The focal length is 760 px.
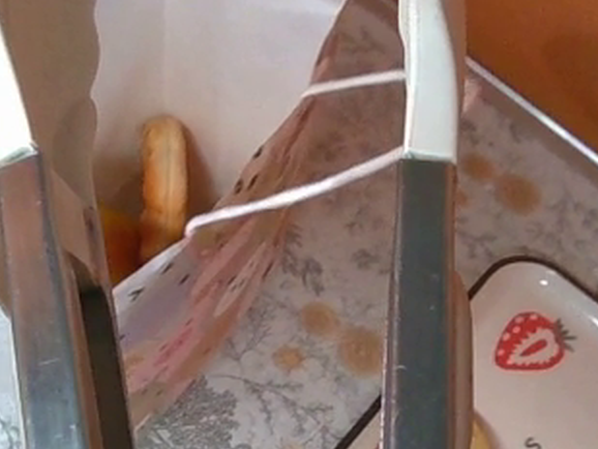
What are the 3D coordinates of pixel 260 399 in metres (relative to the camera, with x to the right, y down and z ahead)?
(-0.027, 0.123, 0.519)

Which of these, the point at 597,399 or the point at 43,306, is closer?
the point at 43,306

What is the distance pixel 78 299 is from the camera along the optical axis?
0.277ft

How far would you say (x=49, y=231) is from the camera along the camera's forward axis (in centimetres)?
8.4

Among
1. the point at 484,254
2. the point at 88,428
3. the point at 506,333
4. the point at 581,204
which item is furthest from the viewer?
the point at 581,204

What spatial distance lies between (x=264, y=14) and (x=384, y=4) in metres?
0.392

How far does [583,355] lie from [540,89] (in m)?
0.257

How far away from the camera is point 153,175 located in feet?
1.504

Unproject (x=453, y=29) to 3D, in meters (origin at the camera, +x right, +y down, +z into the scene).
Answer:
(0.020, -0.025, 0.102)

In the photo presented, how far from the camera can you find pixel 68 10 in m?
0.109

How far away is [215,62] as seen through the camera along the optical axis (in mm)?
423

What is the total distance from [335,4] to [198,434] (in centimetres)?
29.5

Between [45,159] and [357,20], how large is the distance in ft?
2.172

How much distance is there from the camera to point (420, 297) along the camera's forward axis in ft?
0.281

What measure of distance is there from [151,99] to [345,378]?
23.4 centimetres

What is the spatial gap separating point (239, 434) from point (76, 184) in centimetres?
43.7

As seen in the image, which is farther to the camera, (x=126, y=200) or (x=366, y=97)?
(x=366, y=97)

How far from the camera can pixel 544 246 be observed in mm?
624

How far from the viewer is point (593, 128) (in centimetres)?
69.6

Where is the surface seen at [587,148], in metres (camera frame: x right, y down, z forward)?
(0.255, -0.066, 0.697)

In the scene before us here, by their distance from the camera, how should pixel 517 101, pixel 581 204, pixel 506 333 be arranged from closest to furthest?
pixel 506 333 < pixel 581 204 < pixel 517 101

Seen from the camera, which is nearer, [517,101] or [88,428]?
[88,428]

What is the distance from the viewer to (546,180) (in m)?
0.659
